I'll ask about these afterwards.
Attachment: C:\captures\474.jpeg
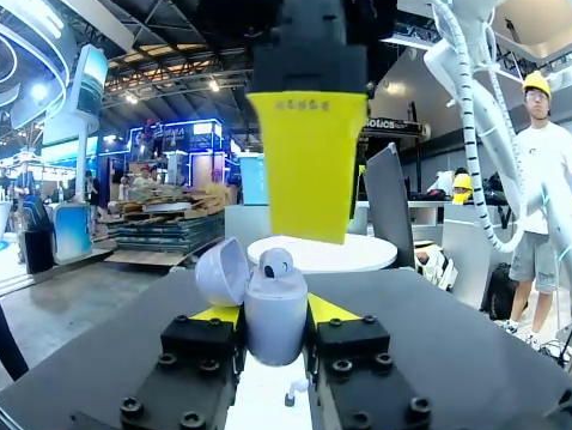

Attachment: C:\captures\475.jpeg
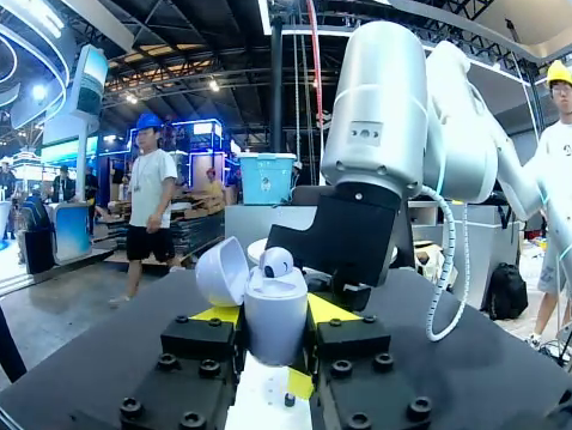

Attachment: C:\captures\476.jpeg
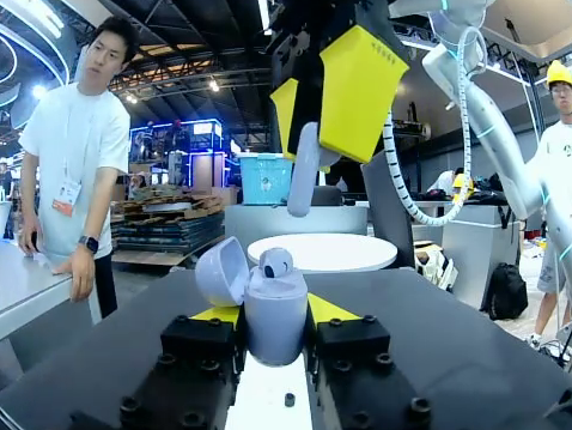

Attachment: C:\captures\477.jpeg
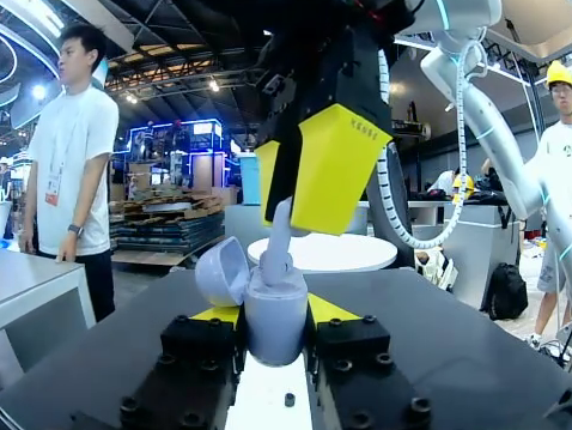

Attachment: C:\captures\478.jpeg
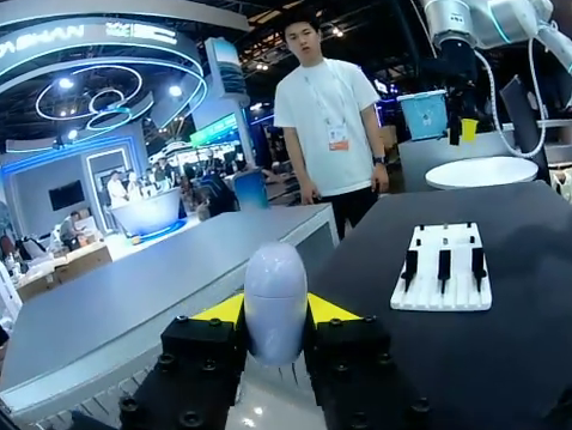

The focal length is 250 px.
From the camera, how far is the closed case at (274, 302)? roughly 0.08 m
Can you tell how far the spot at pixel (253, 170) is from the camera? roughly 3.65 m
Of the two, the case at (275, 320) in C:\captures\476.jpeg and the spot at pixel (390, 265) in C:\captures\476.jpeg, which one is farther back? the spot at pixel (390, 265) in C:\captures\476.jpeg
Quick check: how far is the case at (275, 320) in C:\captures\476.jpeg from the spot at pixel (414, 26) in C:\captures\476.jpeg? roughly 4.20 m
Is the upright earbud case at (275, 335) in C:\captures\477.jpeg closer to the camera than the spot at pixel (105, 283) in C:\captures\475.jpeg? yes
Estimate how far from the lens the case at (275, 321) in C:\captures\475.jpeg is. roughly 0.09 m
